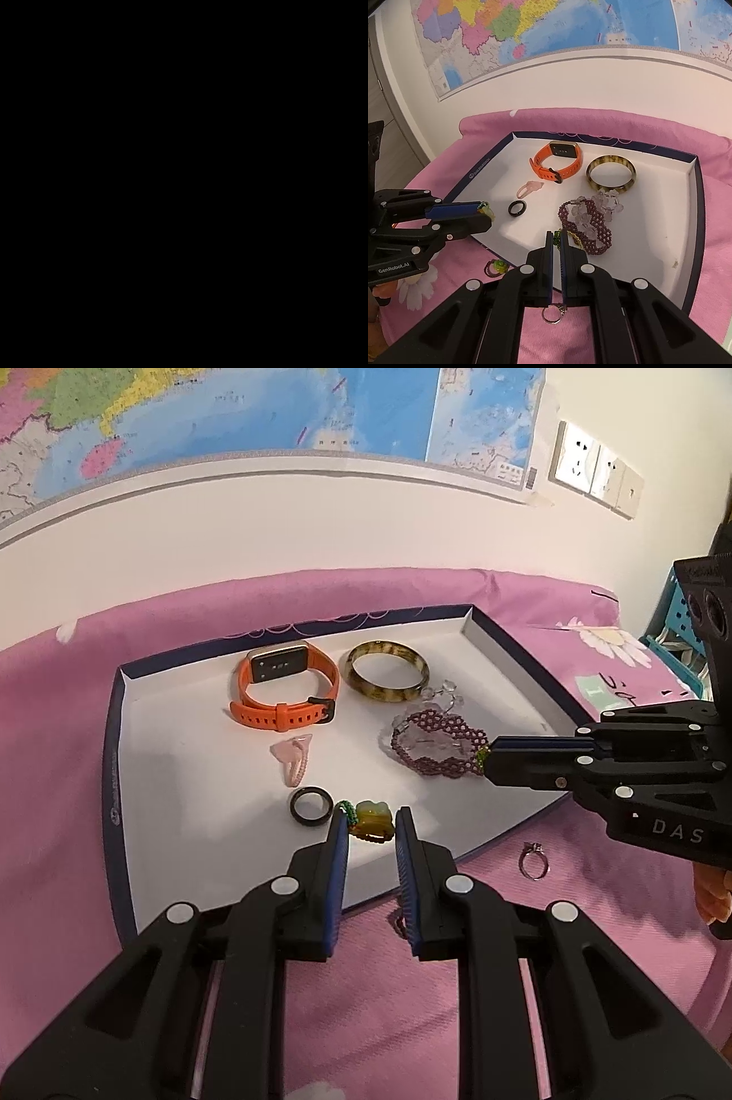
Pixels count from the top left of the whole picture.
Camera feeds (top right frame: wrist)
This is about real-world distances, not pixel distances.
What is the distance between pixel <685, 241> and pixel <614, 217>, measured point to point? 3.2 inches
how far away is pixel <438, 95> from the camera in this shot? 20.7 inches
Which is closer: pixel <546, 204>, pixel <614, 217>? pixel <614, 217>
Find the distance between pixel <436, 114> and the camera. 25.7 inches
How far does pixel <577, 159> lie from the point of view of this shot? 8.3 inches
